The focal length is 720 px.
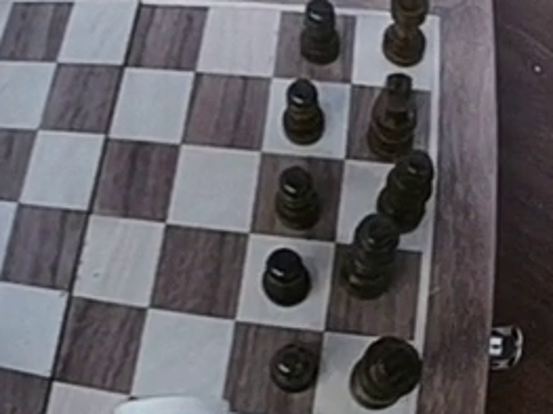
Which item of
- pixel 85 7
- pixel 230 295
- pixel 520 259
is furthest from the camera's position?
pixel 85 7

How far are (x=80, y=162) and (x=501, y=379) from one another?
0.173 metres

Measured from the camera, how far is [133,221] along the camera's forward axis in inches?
9.76

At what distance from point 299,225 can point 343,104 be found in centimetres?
5.0

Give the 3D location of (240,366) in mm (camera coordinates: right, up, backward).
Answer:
(-11, -52, -229)

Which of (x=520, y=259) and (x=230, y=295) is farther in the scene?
(x=520, y=259)

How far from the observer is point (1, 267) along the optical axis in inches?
9.64

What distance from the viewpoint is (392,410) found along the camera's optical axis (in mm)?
222

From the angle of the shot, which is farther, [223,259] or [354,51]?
[354,51]

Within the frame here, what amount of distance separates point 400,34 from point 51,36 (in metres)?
0.141

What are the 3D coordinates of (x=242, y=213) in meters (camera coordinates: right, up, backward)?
(-0.012, -0.002, -0.247)

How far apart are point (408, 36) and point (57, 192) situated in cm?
14.0

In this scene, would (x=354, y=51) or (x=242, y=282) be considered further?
(x=354, y=51)

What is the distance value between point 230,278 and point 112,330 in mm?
44

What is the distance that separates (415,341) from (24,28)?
200mm

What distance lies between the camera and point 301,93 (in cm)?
23.3

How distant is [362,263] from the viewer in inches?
8.21

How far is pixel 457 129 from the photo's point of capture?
254mm

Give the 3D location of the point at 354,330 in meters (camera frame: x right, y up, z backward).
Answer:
(0.026, -0.040, -0.231)

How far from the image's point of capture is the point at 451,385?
0.224 metres

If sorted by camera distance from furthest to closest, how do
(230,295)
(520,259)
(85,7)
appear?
(85,7) > (520,259) > (230,295)

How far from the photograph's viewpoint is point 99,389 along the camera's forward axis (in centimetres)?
22.8

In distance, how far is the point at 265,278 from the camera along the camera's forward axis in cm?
22.5
